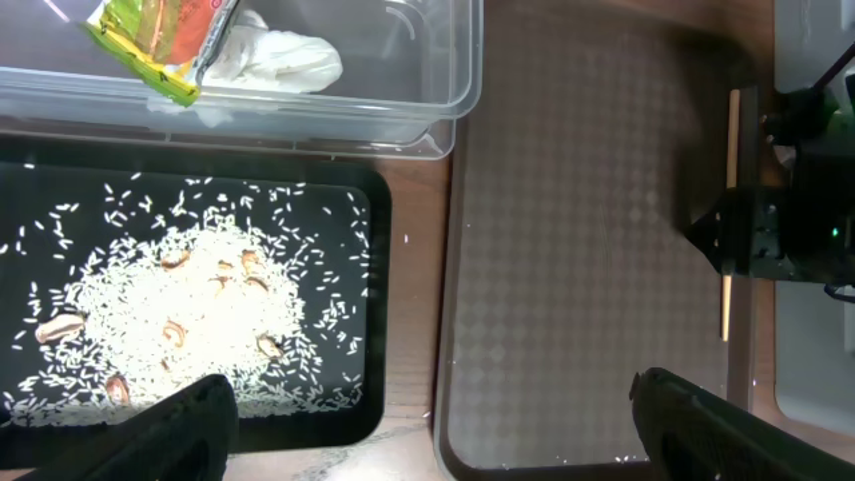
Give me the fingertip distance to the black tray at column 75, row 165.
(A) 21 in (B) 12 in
B

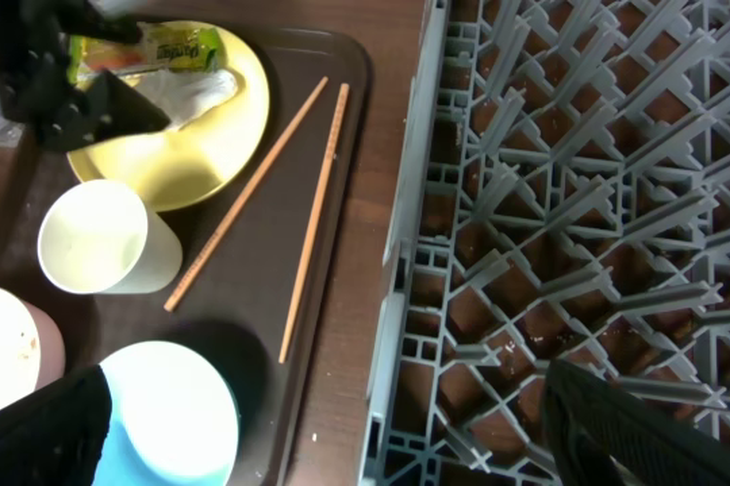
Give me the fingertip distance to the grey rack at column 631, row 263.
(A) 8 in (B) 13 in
B

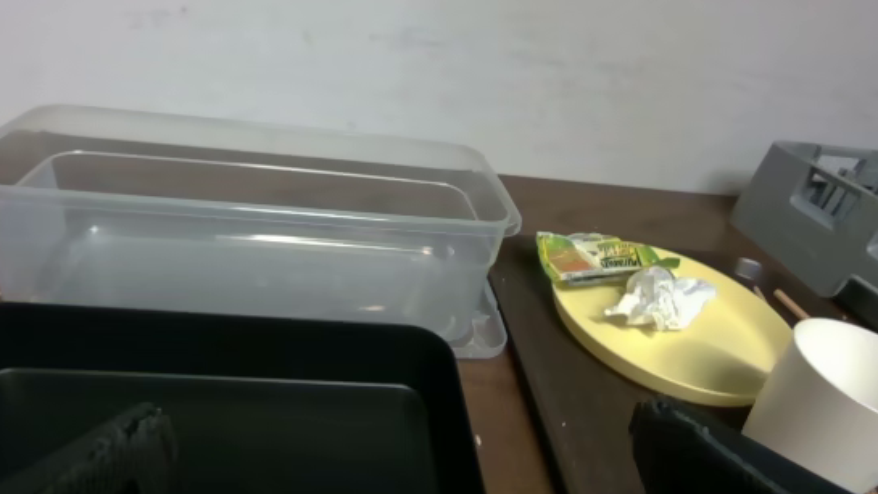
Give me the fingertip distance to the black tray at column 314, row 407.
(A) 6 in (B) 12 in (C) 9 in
C

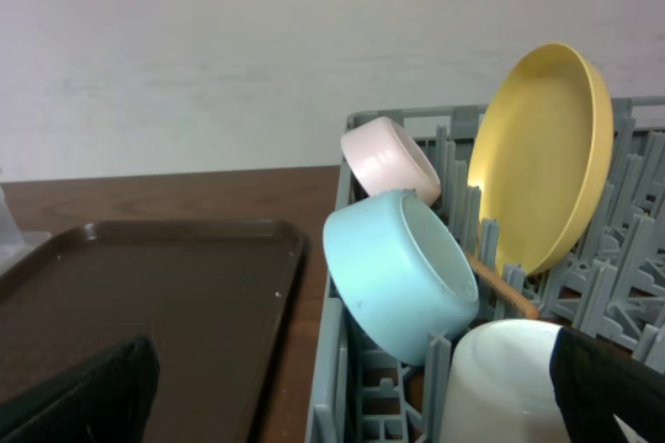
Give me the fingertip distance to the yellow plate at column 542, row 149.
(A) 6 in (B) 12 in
B

